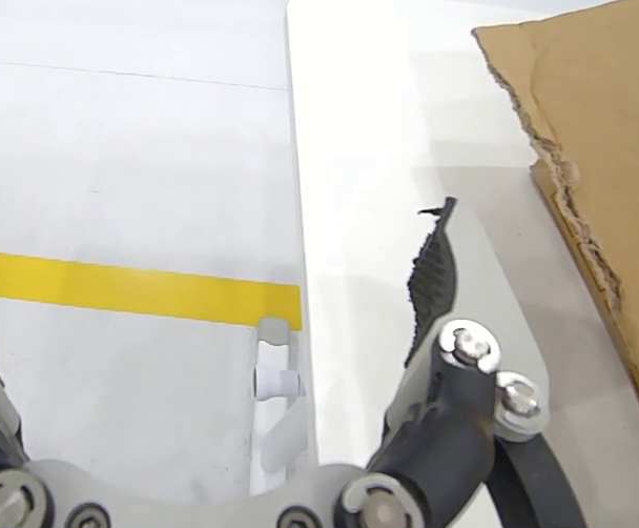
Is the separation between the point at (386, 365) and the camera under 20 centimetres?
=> No
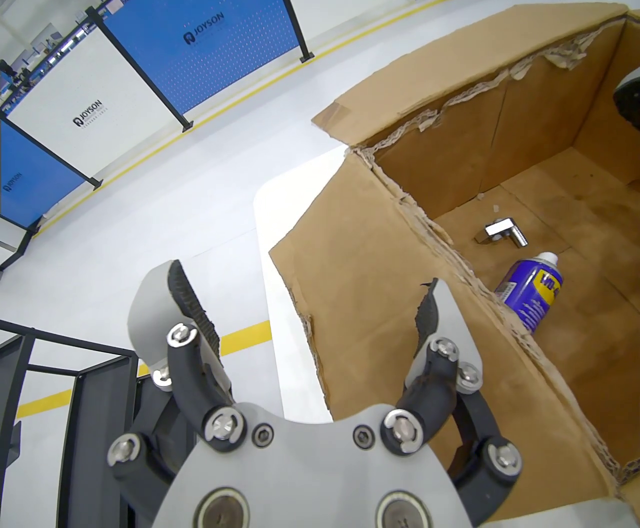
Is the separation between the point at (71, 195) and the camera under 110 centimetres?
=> No
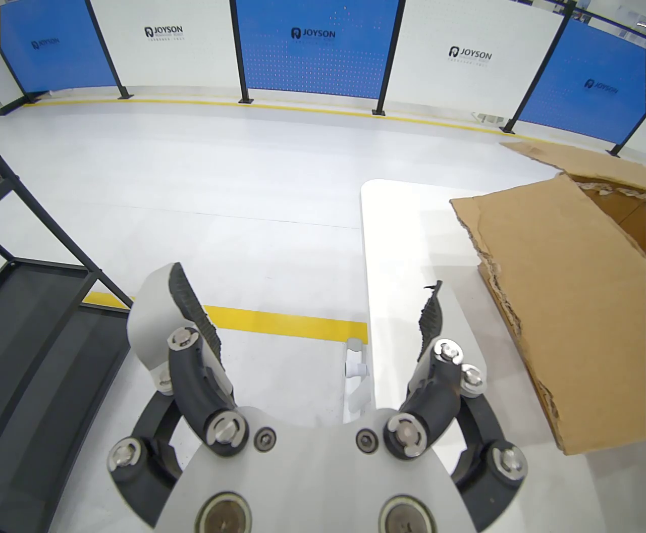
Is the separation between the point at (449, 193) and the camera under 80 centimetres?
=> Yes
